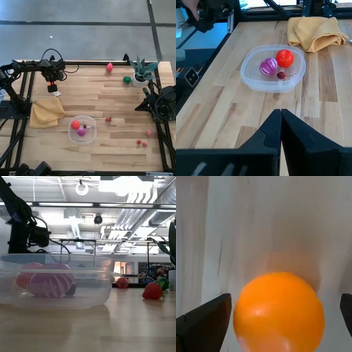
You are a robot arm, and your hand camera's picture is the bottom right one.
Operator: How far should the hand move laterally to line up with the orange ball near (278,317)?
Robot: Left by 0.3 in
